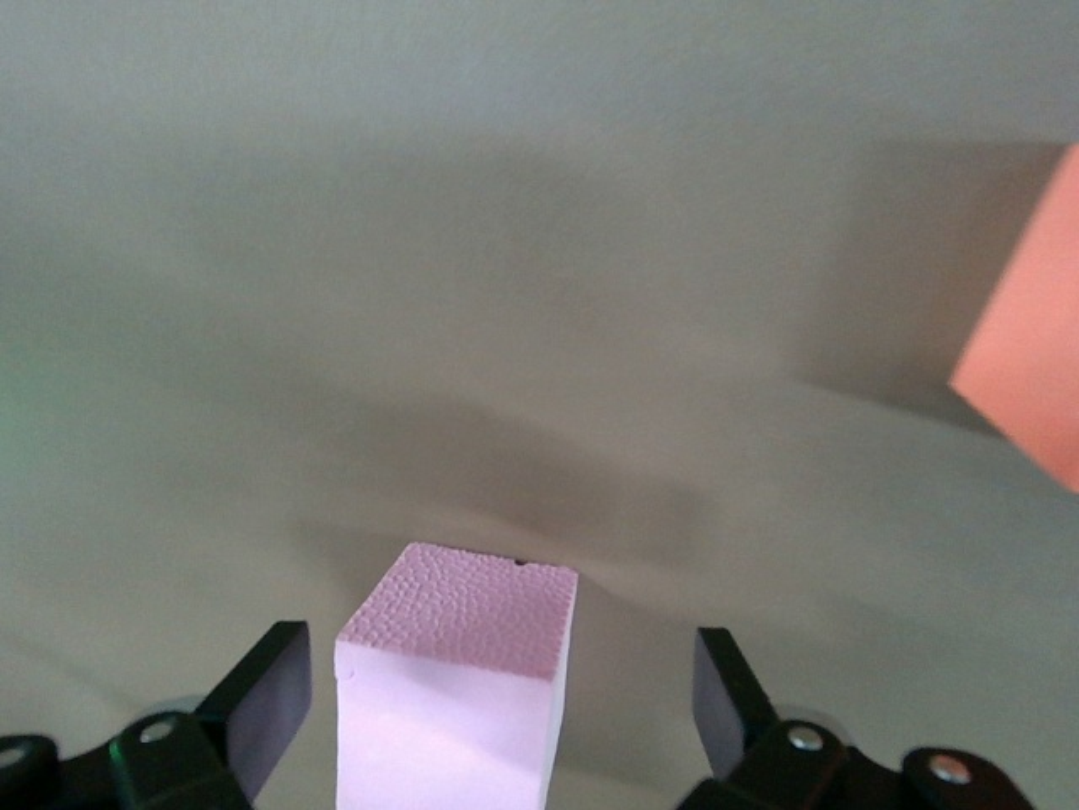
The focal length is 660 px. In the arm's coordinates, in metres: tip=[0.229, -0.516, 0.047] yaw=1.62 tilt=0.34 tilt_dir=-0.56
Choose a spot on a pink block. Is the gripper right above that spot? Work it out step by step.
Pink block: at (450, 653)
Spot straight below the gripper: (504, 656)
Offset right in the picture ≈ -0.014 m
Offset up in the picture ≈ -0.002 m
Picture right, in the arm's axes = (cos(yaw), sin(yaw)) = (cos(1.62), sin(1.62)) = (-0.049, 0.999)
Picture up, in the arm's axes = (-sin(yaw), cos(yaw)) = (-0.999, -0.049)
Move = offset right * picture right + offset up * picture up = -0.014 * (-0.049, 0.999) + (-0.002) * (-0.999, -0.049) = (0.003, -0.014) m
Goal = tip + move = (0.229, -0.516) + (0.003, -0.014) = (0.232, -0.530) m
Distance to move = sqrt(0.003^2 + (-0.014)^2) = 0.014 m
Lined up (within 0.02 m)? 0.014 < 0.02, so yes
